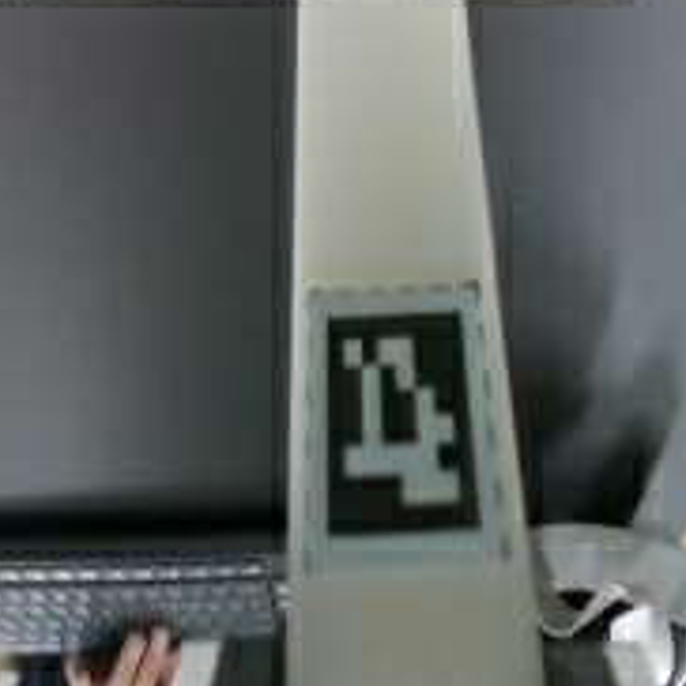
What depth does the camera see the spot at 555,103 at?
Looks like 28.1 cm.

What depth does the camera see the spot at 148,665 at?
Looks like 55.0 cm.

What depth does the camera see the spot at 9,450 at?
Looks like 43.7 cm.

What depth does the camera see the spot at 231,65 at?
Looks like 27.5 cm.

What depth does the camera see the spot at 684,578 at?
Looks like 41.2 cm.

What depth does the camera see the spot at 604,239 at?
Looks like 32.5 cm.

